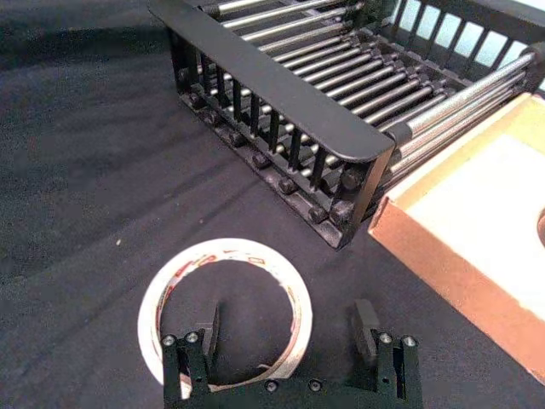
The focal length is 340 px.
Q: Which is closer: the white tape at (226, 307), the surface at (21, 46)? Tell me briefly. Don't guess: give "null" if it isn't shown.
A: Should be the white tape at (226, 307).
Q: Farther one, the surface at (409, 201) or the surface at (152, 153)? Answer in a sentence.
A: The farther one is the surface at (152, 153).
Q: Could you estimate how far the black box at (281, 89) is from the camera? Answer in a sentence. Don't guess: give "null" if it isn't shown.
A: Its depth is about 0.180 metres.
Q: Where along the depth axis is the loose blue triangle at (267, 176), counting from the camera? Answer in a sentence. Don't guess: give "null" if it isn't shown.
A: null
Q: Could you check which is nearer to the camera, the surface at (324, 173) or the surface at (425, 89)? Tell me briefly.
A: The surface at (324, 173), by the look of it.
